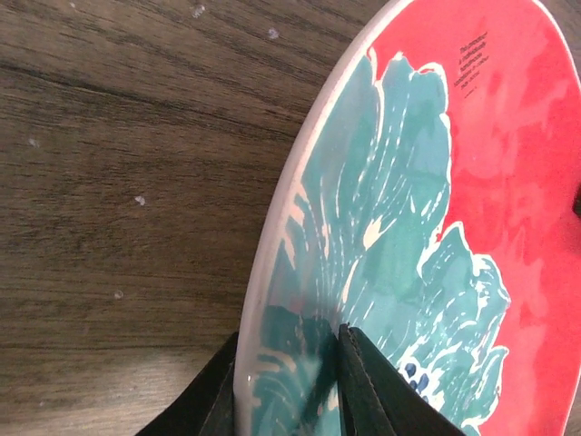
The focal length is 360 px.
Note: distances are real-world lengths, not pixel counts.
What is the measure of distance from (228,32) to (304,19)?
3.1 cm

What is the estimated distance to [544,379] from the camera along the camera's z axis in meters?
0.18

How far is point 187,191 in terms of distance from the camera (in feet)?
0.38

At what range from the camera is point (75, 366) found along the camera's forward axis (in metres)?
0.10

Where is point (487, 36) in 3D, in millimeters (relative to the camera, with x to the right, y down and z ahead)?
(67, -64, 122)

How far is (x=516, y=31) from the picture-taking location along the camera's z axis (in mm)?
127

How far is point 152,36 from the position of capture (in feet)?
0.35

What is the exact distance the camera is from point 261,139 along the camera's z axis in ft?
0.41

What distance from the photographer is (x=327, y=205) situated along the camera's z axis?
0.09m

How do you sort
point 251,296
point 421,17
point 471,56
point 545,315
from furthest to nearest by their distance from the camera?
point 545,315
point 471,56
point 421,17
point 251,296

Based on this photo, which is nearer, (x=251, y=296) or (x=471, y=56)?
(x=251, y=296)

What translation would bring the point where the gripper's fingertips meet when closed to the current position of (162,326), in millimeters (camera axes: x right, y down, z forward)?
(-43, -1, 19)

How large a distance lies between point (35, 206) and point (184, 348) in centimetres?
6.2

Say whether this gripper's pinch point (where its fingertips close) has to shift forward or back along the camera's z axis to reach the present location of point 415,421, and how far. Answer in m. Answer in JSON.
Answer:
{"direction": "back", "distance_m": 0.043}

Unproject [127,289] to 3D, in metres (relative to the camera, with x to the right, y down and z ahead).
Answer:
(-0.051, 0.021, 0.108)

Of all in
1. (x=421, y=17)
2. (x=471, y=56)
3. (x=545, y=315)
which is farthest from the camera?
(x=545, y=315)

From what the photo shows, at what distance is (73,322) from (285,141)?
0.09m

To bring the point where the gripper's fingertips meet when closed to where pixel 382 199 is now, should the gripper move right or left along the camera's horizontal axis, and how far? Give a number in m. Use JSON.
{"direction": "right", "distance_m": 0.027}

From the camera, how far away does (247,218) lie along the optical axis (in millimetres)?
126

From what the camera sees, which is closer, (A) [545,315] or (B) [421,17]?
(B) [421,17]

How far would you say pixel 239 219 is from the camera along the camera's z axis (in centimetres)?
12.4

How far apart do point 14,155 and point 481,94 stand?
0.510 ft

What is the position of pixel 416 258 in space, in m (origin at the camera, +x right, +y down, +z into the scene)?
(0.044, 0.013, 0.127)

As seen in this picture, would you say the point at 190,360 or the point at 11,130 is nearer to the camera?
the point at 11,130

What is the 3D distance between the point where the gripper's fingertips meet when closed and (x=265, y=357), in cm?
1.7

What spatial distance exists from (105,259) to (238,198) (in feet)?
0.15

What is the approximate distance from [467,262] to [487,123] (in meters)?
0.06
